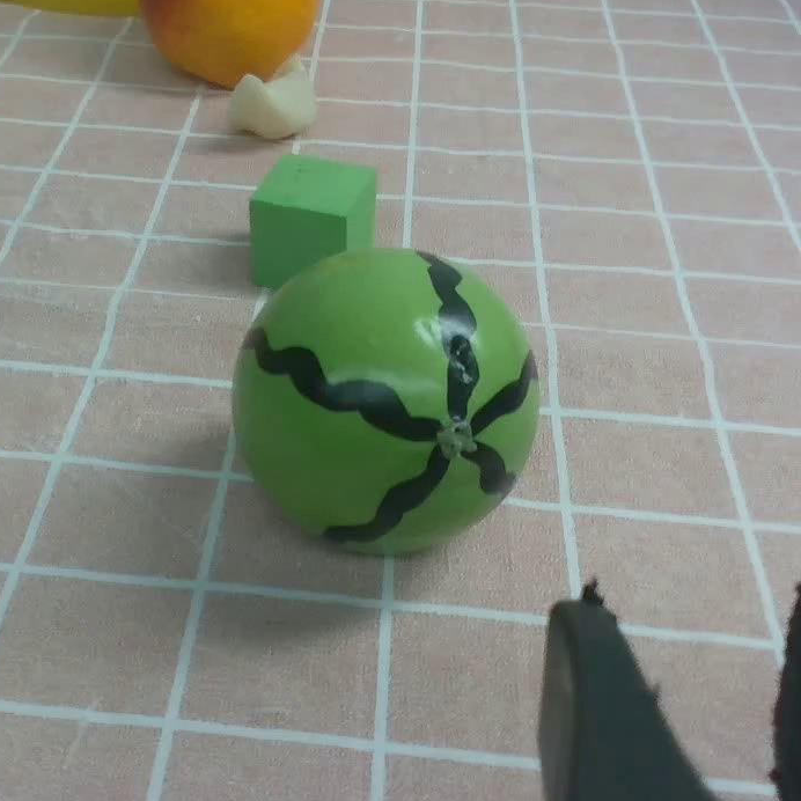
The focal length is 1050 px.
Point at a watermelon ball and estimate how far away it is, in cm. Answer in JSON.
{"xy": [386, 401], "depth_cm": 22.5}
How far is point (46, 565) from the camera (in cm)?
27.2
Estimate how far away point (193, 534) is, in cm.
28.0
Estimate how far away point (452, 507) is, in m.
0.239
